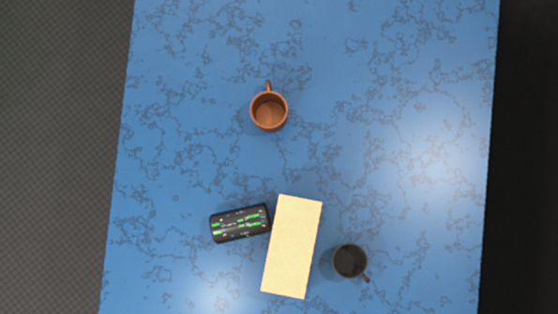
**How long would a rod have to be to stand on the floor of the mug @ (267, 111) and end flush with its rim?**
Approx. 2.7 in

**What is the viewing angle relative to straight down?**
Approx. 8 deg

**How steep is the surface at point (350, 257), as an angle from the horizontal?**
Approx. 0 deg

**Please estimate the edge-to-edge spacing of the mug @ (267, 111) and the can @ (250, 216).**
Approx. 6.1 in

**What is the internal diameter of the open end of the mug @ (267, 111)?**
Approx. 2.8 in

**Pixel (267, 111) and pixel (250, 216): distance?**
Approx. 9.6 in

